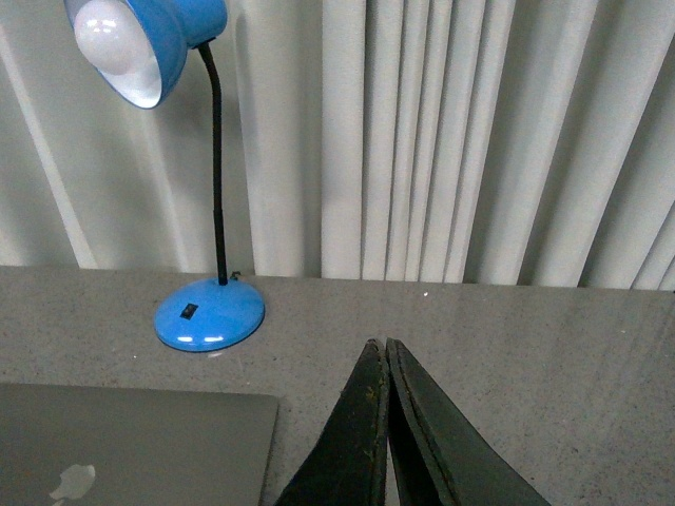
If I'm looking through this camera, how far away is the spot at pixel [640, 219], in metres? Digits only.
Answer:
0.556
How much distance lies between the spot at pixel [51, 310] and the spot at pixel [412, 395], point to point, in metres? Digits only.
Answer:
0.626
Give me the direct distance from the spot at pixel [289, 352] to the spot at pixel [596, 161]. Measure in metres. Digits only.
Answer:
0.444
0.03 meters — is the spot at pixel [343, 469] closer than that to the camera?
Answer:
no
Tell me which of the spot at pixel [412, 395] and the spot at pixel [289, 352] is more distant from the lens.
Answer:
spot at pixel [289, 352]
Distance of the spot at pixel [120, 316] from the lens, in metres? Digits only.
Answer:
0.547
